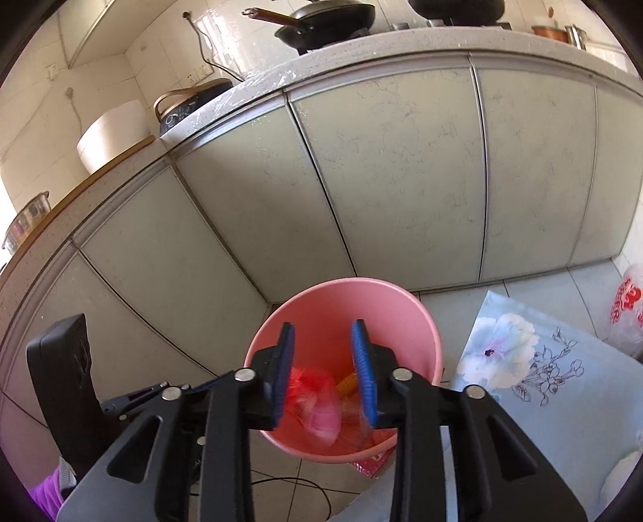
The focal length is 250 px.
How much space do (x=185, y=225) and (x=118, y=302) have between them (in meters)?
0.296

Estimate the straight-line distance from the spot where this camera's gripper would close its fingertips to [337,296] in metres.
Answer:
0.202

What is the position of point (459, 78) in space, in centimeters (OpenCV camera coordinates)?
(26.8, -36.2, 32.5)

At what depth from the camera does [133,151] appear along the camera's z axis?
42.6 cm

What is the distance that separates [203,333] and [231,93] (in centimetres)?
61.9

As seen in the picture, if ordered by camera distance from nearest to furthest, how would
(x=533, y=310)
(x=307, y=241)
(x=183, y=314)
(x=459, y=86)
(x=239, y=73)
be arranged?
(x=533, y=310)
(x=459, y=86)
(x=183, y=314)
(x=307, y=241)
(x=239, y=73)

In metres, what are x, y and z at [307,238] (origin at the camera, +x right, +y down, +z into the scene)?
(-0.040, -0.074, 0.690)

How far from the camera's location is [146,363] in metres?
0.437

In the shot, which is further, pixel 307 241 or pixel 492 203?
pixel 307 241

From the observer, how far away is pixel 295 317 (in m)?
0.329

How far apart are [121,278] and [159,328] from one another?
15.6 cm

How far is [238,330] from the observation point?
775mm

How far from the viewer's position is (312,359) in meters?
0.361

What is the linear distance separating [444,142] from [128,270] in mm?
748

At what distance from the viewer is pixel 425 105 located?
0.387m

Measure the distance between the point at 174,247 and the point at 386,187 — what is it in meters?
0.558

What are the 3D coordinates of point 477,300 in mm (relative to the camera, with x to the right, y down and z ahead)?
(496, 115, 679)

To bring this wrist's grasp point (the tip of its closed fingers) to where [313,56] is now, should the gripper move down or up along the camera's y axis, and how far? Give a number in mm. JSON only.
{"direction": "up", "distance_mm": 430}

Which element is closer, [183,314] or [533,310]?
[533,310]

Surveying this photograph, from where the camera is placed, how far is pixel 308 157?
522 millimetres

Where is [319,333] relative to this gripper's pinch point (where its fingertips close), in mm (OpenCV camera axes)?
(-5, 63, 226)

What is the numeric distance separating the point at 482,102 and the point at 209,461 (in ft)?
1.963

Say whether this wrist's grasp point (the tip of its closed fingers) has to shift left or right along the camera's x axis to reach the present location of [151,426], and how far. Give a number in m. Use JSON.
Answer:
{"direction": "left", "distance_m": 0.052}

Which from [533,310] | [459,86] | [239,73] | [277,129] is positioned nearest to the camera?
[533,310]

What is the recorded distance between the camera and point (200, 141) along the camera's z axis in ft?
1.705

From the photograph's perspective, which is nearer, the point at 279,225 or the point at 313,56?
the point at 313,56

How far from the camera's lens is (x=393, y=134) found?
45.0cm
